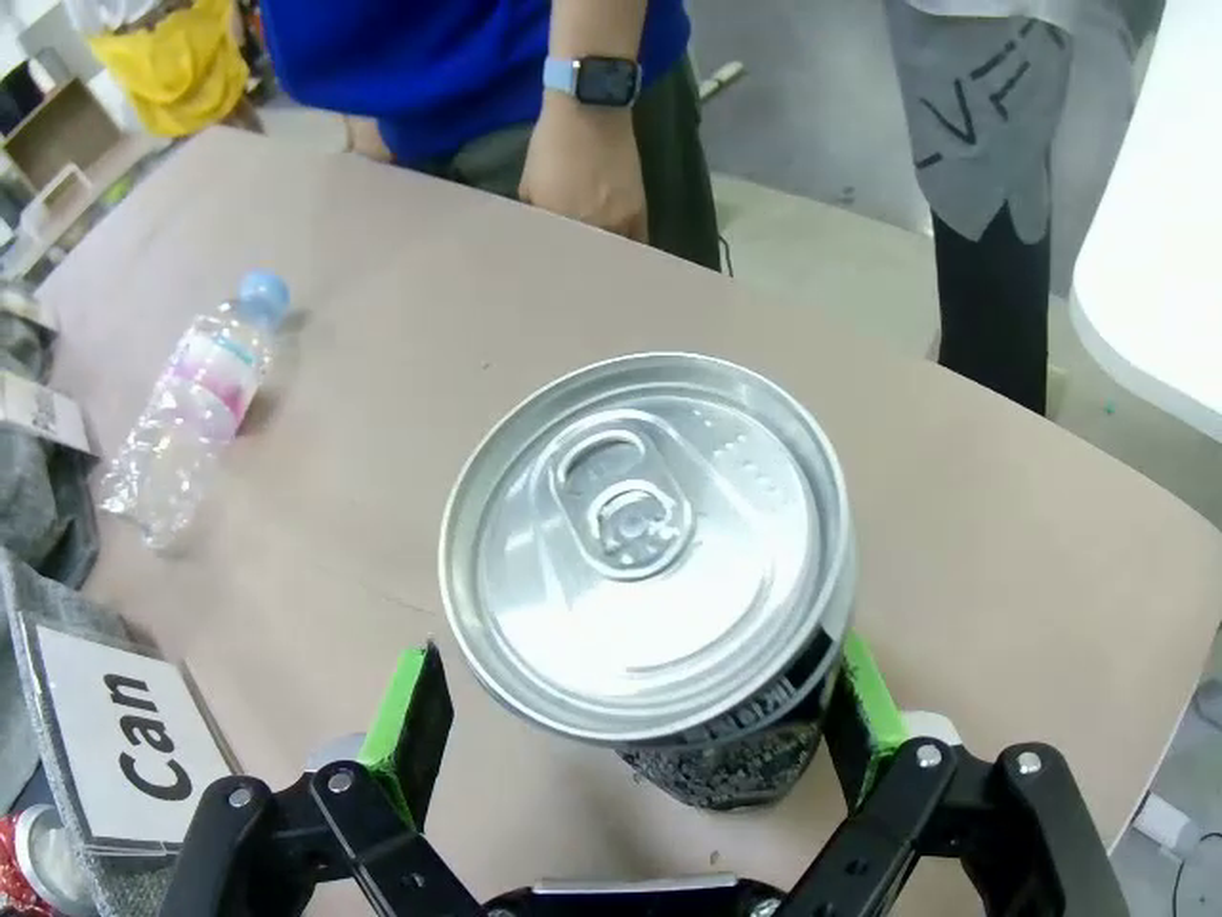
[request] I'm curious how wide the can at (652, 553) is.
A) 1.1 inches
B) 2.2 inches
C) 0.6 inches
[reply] B
